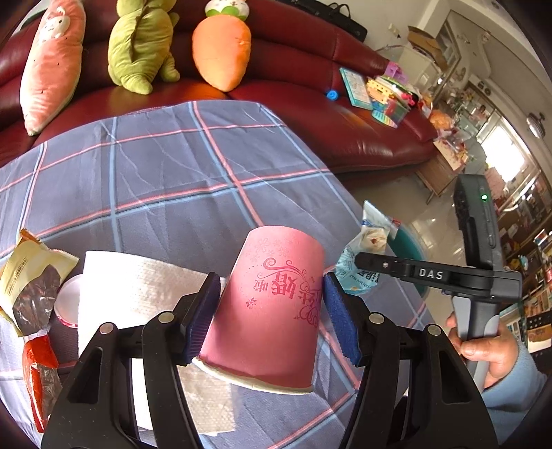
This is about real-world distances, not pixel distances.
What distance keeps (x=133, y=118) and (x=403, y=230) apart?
0.692m

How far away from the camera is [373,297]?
260mm

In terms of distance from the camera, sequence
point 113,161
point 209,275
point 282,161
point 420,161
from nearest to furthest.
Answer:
point 209,275 → point 113,161 → point 282,161 → point 420,161

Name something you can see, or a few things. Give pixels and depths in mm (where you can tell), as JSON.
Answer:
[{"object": "red sofa", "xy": [345, 114], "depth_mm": 841}, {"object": "red wrapper", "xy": [38, 373]}, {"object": "yellow snack bag", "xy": [31, 276]}, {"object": "pink paper cup", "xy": [272, 304], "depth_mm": 92}]

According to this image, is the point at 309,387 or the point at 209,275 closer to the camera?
the point at 309,387

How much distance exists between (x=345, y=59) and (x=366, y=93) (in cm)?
26.9

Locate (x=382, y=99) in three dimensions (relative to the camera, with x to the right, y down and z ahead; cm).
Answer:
(75.9, -84.0, 109.6)

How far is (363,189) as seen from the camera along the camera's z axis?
4.299 ft

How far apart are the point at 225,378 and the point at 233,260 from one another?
16.3 cm

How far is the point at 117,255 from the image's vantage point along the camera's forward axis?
5.36 inches

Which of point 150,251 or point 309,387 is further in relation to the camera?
point 150,251

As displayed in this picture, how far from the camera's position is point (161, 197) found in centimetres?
24.4

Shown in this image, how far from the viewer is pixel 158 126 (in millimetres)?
321

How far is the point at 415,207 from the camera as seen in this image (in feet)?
4.926

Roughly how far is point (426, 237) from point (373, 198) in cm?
58.9

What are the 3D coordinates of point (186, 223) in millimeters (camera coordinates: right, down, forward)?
(-98, -1, 238)

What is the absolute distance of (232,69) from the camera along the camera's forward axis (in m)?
0.625

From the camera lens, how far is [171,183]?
262 millimetres
